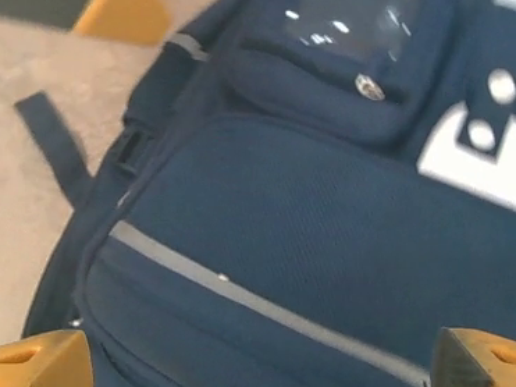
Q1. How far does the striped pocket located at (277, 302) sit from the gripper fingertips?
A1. 158 millimetres

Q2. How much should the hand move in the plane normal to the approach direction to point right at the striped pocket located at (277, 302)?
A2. right 6 millimetres, down 98 millimetres

